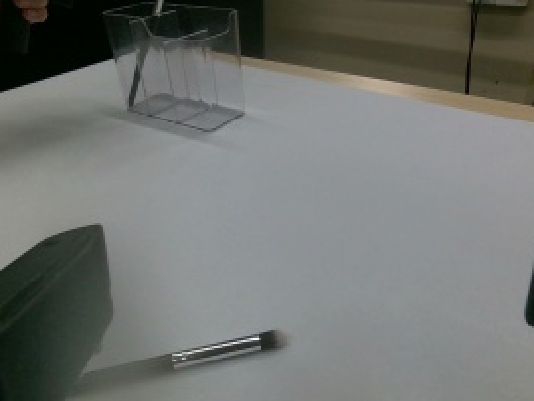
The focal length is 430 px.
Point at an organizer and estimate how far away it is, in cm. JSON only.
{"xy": [180, 68], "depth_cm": 38.5}
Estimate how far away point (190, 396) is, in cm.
18.4
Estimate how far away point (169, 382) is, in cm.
19.0
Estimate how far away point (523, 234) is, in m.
0.263
